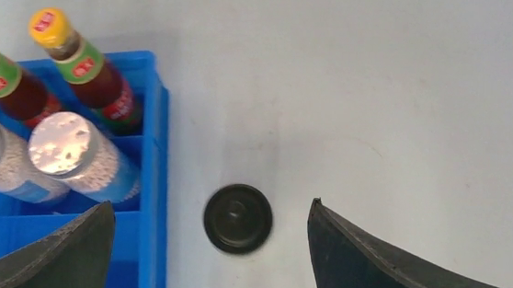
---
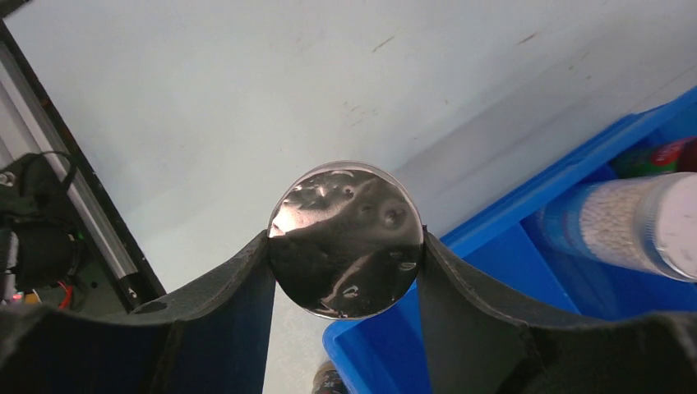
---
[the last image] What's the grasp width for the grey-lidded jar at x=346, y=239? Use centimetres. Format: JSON {"answer_cm": 5.6}
